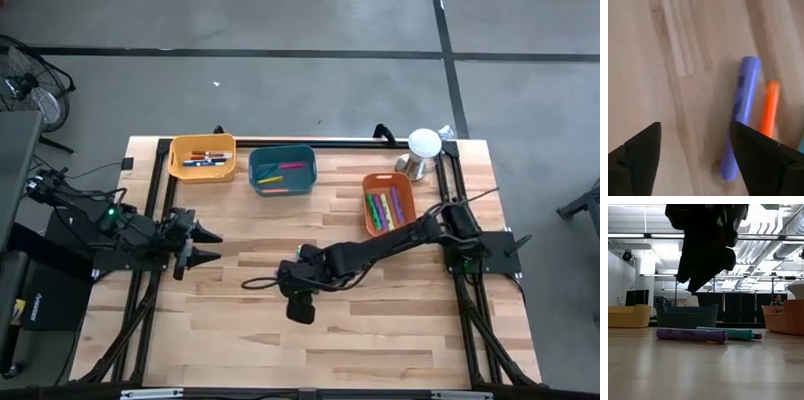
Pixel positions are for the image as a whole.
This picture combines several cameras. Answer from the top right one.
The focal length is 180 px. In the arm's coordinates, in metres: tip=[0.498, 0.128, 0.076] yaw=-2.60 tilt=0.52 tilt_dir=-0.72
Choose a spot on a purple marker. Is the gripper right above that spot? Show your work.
Purple marker: at (738, 111)
Spot straight below the gripper: (704, 125)
Offset right in the image ≈ 0.033 m
Offset up in the image ≈ 0.014 m
Image right, in the arm's axes = (cos(yaw), sin(yaw)) = (cos(-2.60), sin(-2.60)) = (-0.857, -0.516)
Image up, in the arm's axes = (-sin(yaw), cos(yaw)) = (0.516, -0.857)
Move = offset right · image right + offset up · image up = 0.033 · (-0.857, -0.516) + 0.014 · (0.516, -0.857) = (-0.021, -0.029) m
New position = tip + move = (0.498, 0.128) + (-0.021, -0.029) = (0.477, 0.099) m
Length of the move = √((-0.021)² + (-0.029)²) = 0.036 m
Lined up (within 0.02 m)? 0.036 ≥ 0.02, so no
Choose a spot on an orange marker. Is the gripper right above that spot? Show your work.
Orange marker: at (768, 109)
Spot straight below the gripper: (704, 125)
Offset right in the image ≈ 0.064 m
Offset up in the image ≈ 0.017 m
Image right, in the arm's axes = (cos(yaw), sin(yaw)) = (cos(-2.60), sin(-2.60)) = (-0.857, -0.516)
Image up, in the arm's axes = (-sin(yaw), cos(yaw)) = (0.516, -0.857)
Move = offset right · image right + offset up · image up = 0.064 · (-0.857, -0.516) + 0.017 · (0.516, -0.857) = (-0.046, -0.048) m
New position = tip + move = (0.498, 0.128) + (-0.046, -0.048) = (0.452, 0.080) m
Length of the move = √((-0.046)² + (-0.048)²) = 0.066 m
Lined up (within 0.02 m)? 0.066 ≥ 0.02, so no
